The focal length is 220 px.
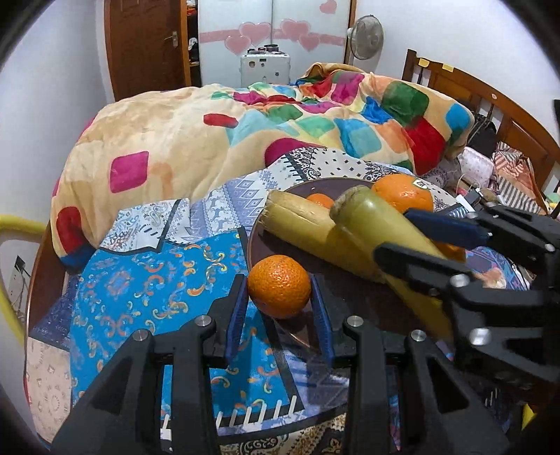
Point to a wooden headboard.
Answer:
[494,104]

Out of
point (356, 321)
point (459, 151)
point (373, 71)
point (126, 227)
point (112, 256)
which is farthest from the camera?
point (373, 71)

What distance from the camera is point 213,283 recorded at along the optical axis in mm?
160

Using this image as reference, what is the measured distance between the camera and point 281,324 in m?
0.12

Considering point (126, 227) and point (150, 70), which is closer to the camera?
point (126, 227)

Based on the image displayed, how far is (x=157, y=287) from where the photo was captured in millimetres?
153

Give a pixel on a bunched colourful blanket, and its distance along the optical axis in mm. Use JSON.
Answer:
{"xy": [245, 133], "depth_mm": 351}

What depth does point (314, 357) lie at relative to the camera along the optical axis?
0.12m

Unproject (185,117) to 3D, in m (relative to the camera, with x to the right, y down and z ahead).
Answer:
(-0.227, -0.259, 0.432)

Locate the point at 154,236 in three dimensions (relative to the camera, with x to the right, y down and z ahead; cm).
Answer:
(-16.7, 1.4, 24.9)

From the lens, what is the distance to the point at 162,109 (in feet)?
1.57

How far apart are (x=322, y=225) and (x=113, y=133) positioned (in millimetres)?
511

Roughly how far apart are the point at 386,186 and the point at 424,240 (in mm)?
84

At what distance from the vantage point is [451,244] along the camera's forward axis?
0.328 feet

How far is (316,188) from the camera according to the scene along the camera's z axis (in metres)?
0.23

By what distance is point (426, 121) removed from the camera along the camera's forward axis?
0.45 m

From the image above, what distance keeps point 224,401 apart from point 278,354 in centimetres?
5.1

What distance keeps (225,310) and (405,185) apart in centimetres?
16.7

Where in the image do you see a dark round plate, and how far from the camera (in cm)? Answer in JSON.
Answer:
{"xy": [257, 228], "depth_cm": 18.0}

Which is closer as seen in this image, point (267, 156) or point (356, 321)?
point (356, 321)

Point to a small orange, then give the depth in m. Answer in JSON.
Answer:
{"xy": [279, 286], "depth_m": 0.103}
